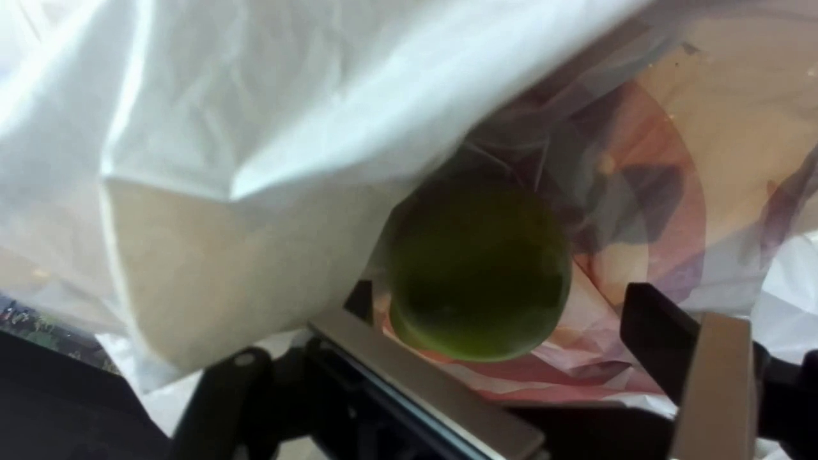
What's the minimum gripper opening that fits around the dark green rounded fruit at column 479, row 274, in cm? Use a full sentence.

The physical width of the dark green rounded fruit at column 479, row 274 comes out to 6.1 cm.

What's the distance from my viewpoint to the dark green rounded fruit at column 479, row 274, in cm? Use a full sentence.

Looking through the camera, the dark green rounded fruit at column 479, row 274 is about 14.4 cm away.

